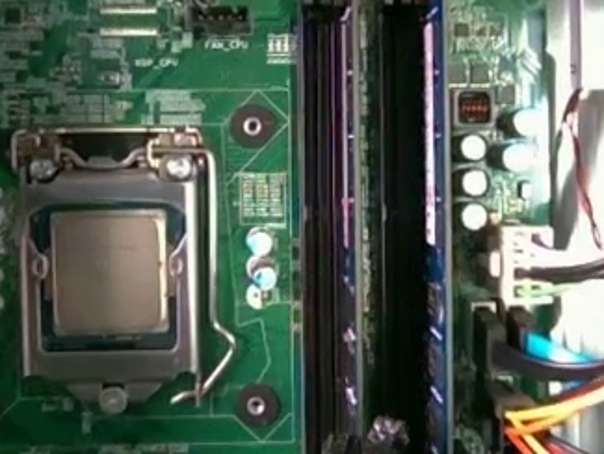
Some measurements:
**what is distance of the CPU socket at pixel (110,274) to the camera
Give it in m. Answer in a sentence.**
Looking through the camera, the CPU socket at pixel (110,274) is about 0.194m away.

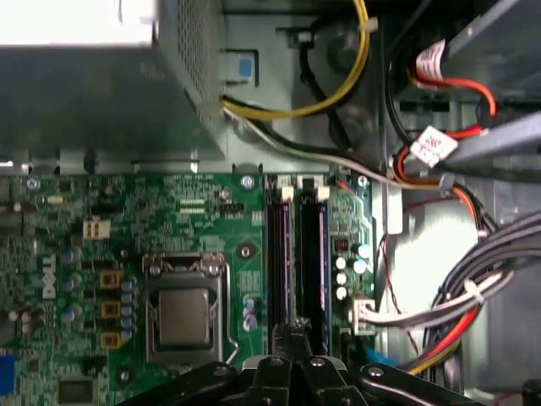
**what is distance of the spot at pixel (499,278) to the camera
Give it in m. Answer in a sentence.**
Looking through the camera, the spot at pixel (499,278) is about 0.158m away.

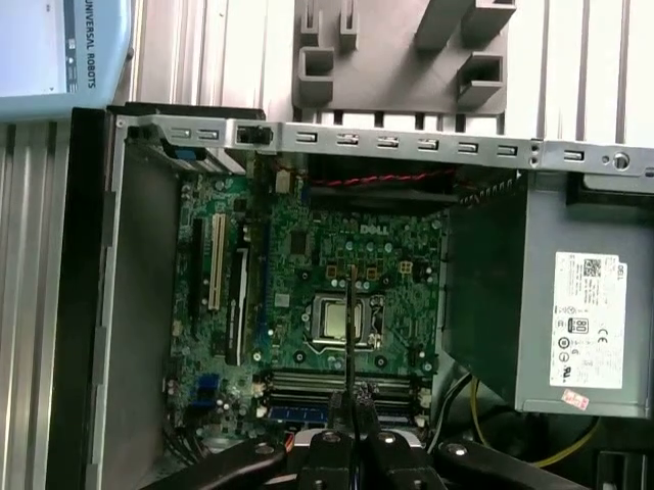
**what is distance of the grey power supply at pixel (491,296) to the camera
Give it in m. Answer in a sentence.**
Looking through the camera, the grey power supply at pixel (491,296) is about 0.279m away.

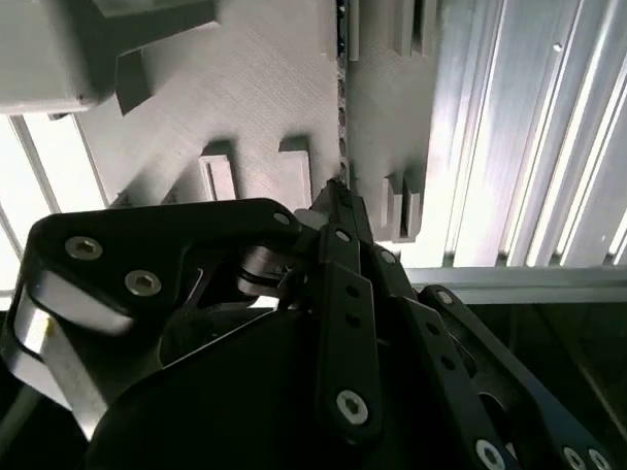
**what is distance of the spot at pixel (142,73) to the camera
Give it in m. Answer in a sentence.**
Looking through the camera, the spot at pixel (142,73) is about 0.222m away.

